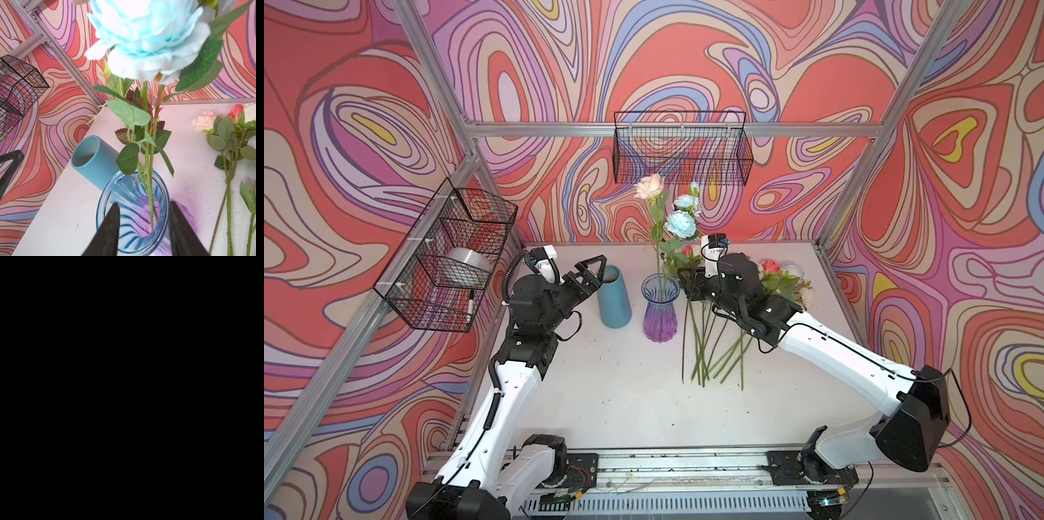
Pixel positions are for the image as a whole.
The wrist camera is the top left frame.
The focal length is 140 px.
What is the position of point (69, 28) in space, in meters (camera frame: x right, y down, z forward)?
(-0.217, -0.350, 0.563)

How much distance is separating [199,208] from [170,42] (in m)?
0.36

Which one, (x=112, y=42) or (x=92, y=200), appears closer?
(x=112, y=42)

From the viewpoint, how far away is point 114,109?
12.7 cm

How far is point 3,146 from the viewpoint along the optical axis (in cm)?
55.6

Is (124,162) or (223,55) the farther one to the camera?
(223,55)

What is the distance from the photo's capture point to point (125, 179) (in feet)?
0.70

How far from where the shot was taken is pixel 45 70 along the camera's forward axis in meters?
0.64

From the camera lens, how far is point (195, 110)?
0.49 metres

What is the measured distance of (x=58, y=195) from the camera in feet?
1.90

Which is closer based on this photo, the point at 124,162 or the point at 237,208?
the point at 124,162

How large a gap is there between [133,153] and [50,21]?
662mm

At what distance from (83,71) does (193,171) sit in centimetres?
63.3

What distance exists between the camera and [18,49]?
54.1cm

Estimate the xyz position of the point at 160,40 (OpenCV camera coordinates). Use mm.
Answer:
(16, -41, 71)

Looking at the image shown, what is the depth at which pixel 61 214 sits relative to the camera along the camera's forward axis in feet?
1.69

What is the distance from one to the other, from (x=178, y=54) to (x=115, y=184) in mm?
186

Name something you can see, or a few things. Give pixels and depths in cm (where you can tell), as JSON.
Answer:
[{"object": "light blue blossom", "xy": [144, 38], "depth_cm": 7.0}, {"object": "blue-and-purple glass vase", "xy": [132, 212]}]
